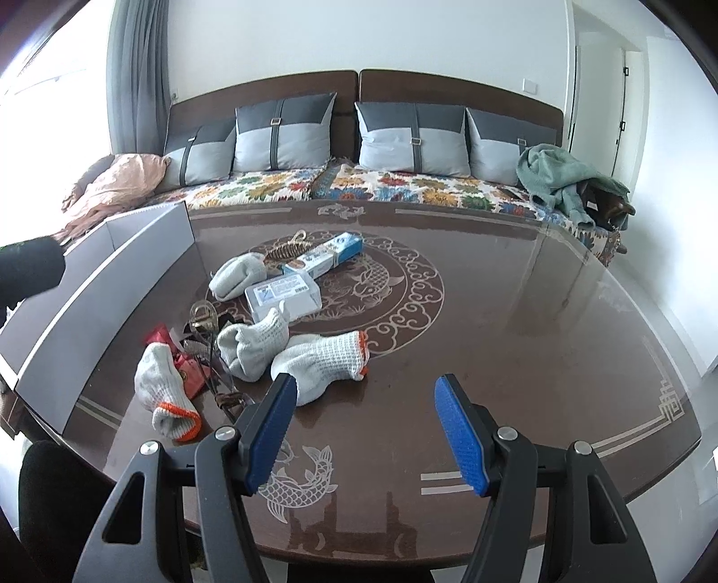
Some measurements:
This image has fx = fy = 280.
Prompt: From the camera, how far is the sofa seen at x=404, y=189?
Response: The sofa seen at x=404, y=189 sits about 0.981m away.

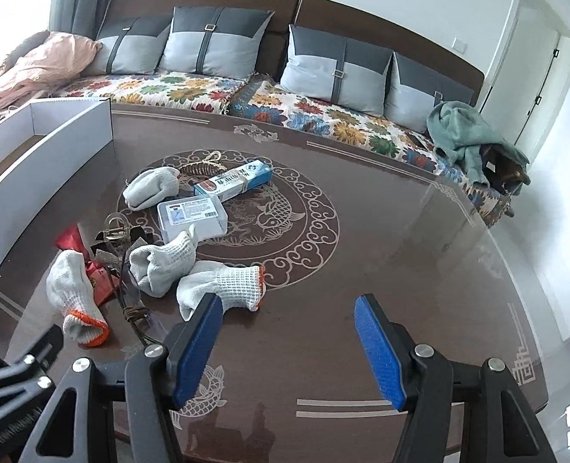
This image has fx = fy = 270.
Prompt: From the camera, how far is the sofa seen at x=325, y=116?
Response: The sofa seen at x=325, y=116 sits about 1.041m away.

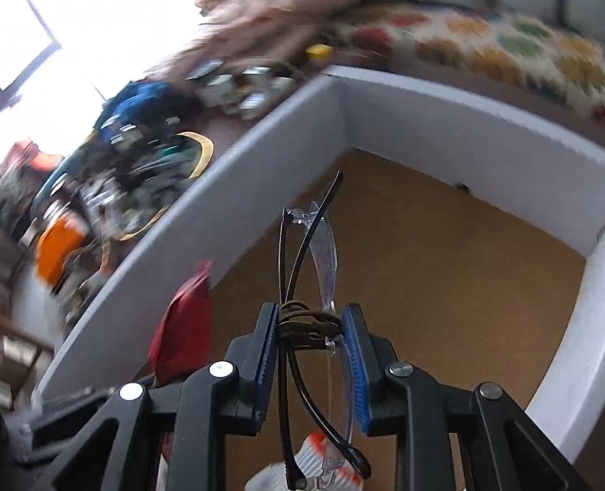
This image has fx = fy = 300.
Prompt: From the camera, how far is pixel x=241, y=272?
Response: Pixel x=241, y=272 sits about 0.298m away.

